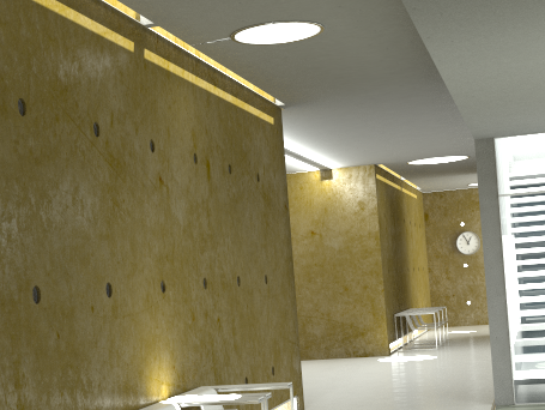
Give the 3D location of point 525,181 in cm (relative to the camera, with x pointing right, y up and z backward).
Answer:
(252, 22, -1088)

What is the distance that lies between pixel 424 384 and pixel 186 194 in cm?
615

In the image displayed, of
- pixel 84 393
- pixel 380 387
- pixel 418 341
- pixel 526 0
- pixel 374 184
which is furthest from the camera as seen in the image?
pixel 418 341

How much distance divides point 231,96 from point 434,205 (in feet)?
55.4

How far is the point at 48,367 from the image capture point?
5.60m

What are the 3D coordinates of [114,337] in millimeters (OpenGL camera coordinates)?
(-983, -822, -6527)

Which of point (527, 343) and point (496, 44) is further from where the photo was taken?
point (527, 343)

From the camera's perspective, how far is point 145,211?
730 centimetres

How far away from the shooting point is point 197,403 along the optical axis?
700 centimetres

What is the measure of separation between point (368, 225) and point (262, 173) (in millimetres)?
7970

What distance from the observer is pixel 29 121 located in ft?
18.7

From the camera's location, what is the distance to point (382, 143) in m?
15.7

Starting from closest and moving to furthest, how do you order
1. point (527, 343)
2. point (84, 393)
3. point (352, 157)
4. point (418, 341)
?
1. point (84, 393)
2. point (527, 343)
3. point (352, 157)
4. point (418, 341)

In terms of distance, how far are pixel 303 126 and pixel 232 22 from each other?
5570mm

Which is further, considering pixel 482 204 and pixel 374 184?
pixel 374 184

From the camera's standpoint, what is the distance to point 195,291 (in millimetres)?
8209

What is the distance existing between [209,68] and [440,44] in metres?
3.29

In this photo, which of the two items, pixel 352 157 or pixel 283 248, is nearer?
pixel 283 248

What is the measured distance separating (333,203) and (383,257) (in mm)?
1289

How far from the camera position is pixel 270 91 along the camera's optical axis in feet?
35.0

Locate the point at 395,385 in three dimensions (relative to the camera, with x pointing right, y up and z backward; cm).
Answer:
(155, -227, -1339)

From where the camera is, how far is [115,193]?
6.79 metres

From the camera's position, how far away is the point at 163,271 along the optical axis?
7.53 metres
